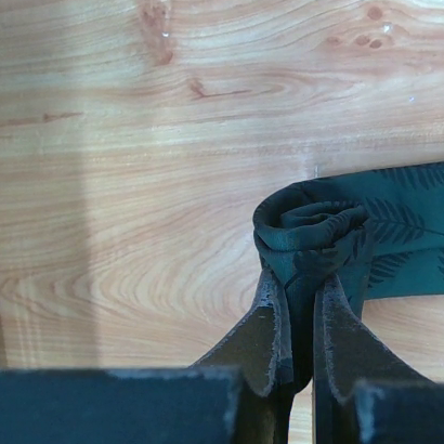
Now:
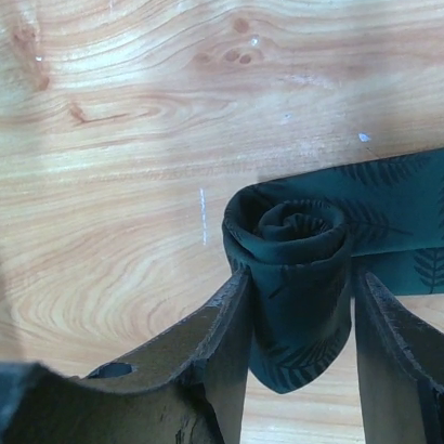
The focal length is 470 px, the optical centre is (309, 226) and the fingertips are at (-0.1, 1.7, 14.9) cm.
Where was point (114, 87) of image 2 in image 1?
[239, 64]
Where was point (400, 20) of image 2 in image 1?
out of view
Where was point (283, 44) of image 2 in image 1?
[413, 32]
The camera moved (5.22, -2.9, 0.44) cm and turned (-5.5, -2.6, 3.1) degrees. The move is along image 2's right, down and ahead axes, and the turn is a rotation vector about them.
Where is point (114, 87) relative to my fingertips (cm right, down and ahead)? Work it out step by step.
In image 1: (239, 64)
Lens distortion: small
Without the rotation = (239, 64) rotated by (5.5, 2.6, -3.1) degrees = (248, 17)
Disparity in x = 248 - 114 = 134 px
Pixels from centre = 248 - 309 = -61 px
Depth = (focal length · move right - pixels from centre · move ahead) / disparity = (470 · 5.22 - (-61) · 0.44) / 134 = (2453.4 - (-26.84)) / 134 = 2480.24 / 134 = 18.5 cm
Right of the camera = (x - centre x) · depth / focal length = (114 - 309) · 18.5 / 470 = -7.7 cm
Down from the camera = (y - centre y) · depth / focal length = (87 - 226) · 18.5 / 470 = -5.5 cm
From the fingertips = (right, down, depth) - fingertips = (-7.7, -5.5, 18.5) - (-0.1, 1.7, 14.9) = (-7.6, -7.2, 3.6) cm
Is that point where the fingertips would close? no
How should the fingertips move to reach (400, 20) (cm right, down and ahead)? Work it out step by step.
In image 1: out of view, so can't triangulate
Depth ≈ 15.2 cm
Right of the camera = (x - centre x) · depth / focal length = (400 - 309) · 15.2 / 470 = 2.9 cm
Down from the camera = (y - centre y) · depth / focal length = (20 - 226) · 15.2 / 470 = -6.7 cm
From the fingertips = (right, down, depth) - fingertips = (2.9, -6.7, 15.2) - (-0.1, 1.7, 14.9) = (3.0, -8.4, 0.3) cm
Is that point where the fingertips would close? no
